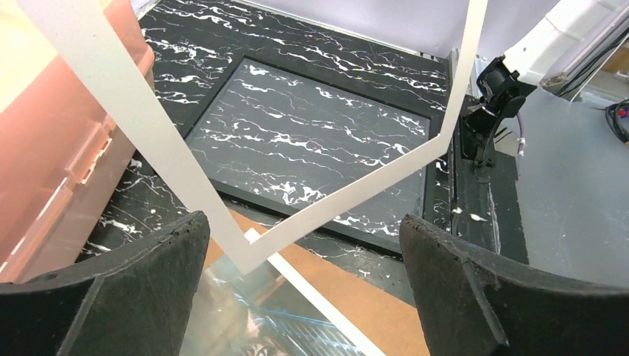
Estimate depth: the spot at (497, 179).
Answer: 23.8 in
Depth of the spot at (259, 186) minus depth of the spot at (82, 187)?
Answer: 6.1 in
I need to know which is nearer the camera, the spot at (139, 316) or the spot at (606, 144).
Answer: The spot at (139, 316)
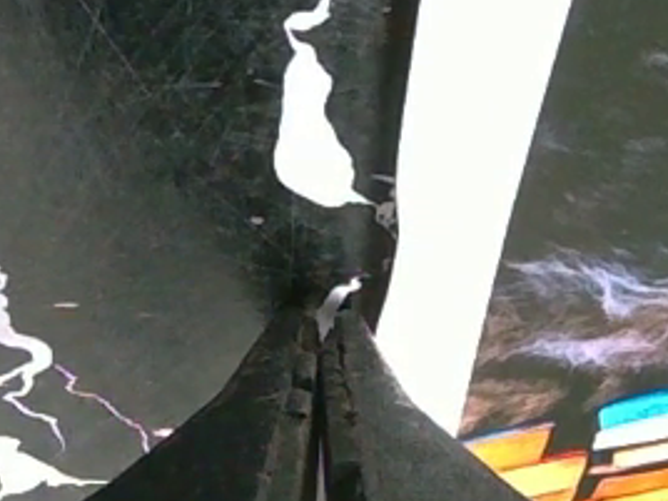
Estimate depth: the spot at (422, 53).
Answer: 4.4 in
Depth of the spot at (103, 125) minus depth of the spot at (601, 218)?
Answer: -1.1 in
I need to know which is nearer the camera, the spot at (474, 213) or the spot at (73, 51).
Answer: The spot at (73, 51)
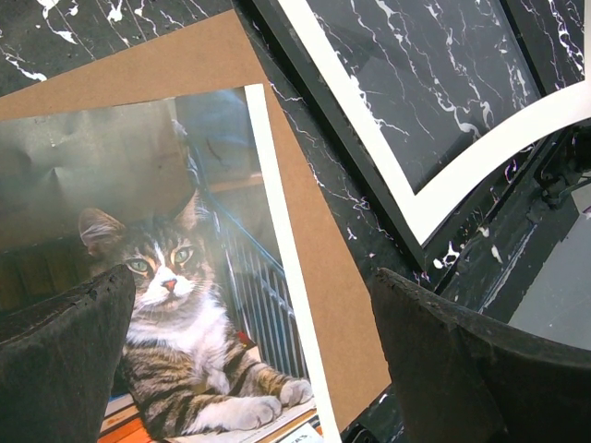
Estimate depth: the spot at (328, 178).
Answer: 15.6 in
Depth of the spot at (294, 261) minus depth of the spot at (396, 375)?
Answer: 9.8 in
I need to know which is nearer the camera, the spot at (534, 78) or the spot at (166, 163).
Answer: The spot at (166, 163)
